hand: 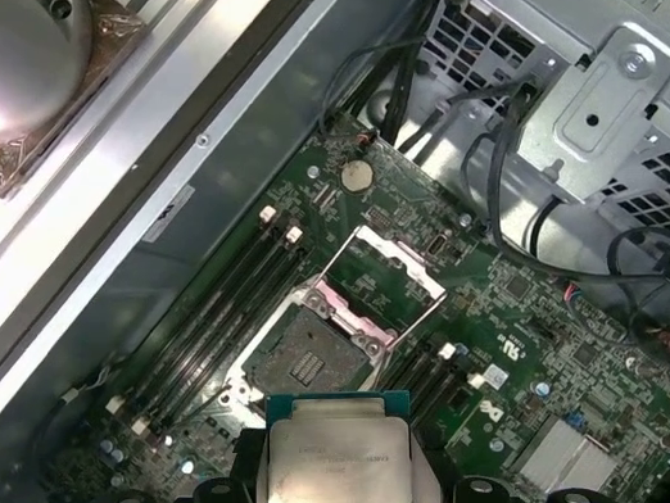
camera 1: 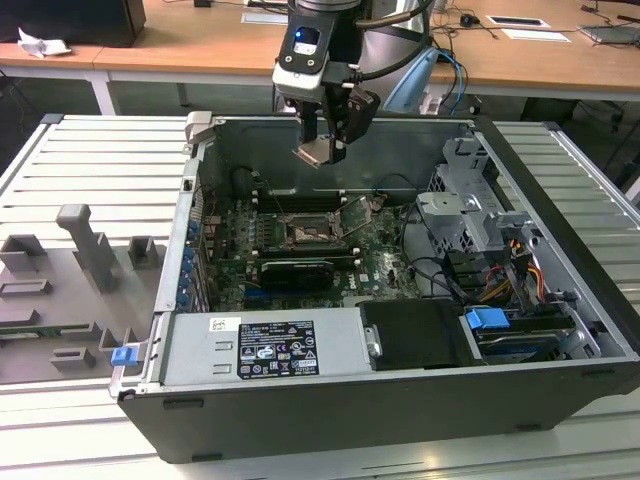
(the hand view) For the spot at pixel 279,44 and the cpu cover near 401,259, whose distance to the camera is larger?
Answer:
Probably the cpu cover near 401,259.
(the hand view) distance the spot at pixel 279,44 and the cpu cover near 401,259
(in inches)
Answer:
Around 6.7 in.
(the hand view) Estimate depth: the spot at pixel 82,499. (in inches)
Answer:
The depth is 12.0 in.
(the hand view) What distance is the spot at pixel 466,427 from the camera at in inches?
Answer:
It's 12.5 in away.
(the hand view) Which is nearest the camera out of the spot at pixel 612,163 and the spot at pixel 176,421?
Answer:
The spot at pixel 612,163 is nearer.
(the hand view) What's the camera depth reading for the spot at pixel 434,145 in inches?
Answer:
13.6 in, roughly.
